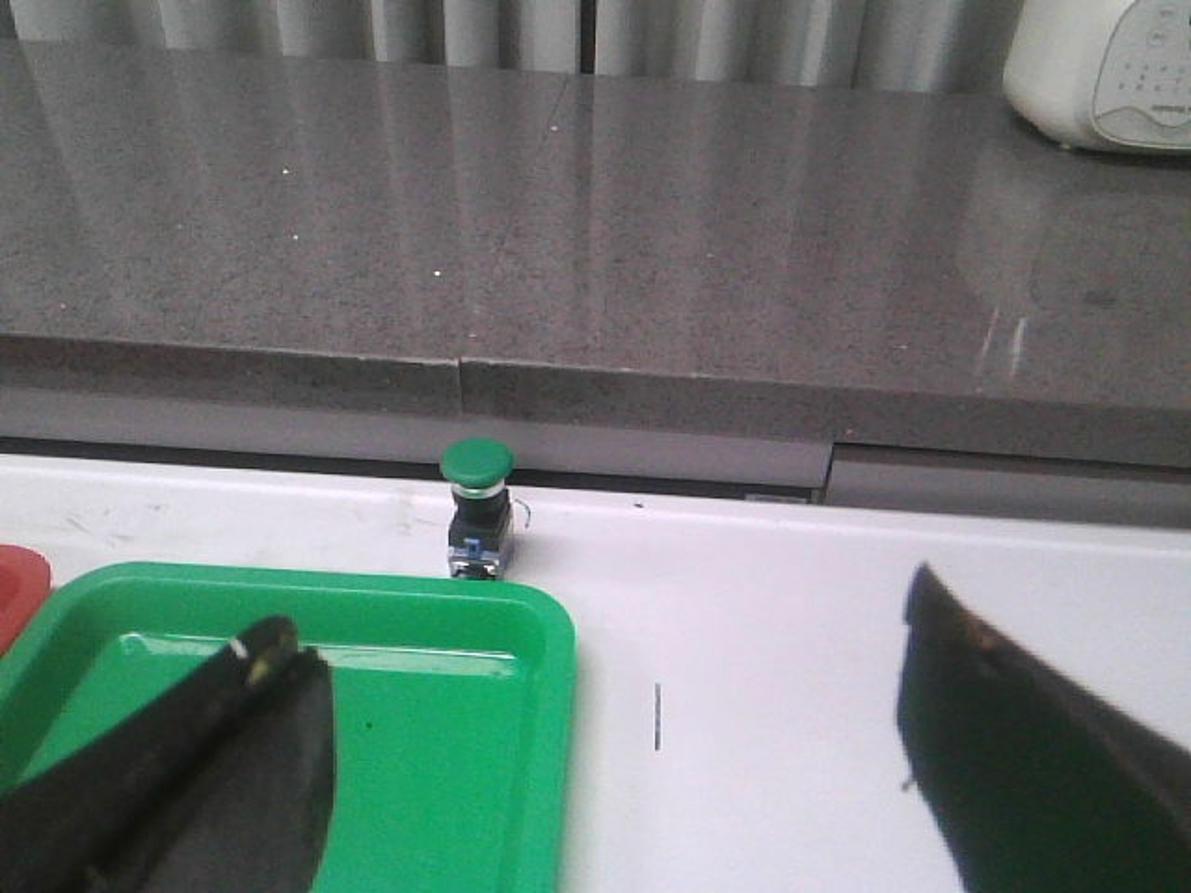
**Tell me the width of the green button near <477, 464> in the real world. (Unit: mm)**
Just about 37 mm.

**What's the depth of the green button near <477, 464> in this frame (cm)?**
Roughly 48.2 cm from the viewpoint.

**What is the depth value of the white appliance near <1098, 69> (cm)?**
It's 78.9 cm away.

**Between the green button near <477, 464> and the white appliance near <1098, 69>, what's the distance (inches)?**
Somewhere around 26.2 in.

